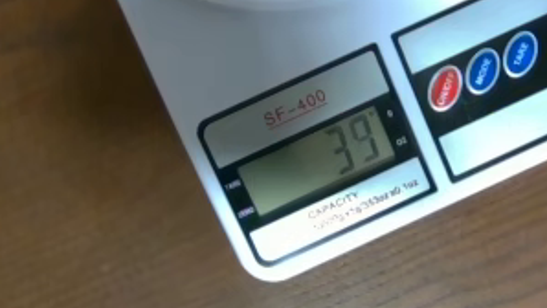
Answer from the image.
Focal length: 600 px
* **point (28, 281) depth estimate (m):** 0.221
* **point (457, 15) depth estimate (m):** 0.206
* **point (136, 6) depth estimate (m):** 0.204
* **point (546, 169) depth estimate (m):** 0.221
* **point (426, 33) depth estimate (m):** 0.206
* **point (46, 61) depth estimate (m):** 0.228
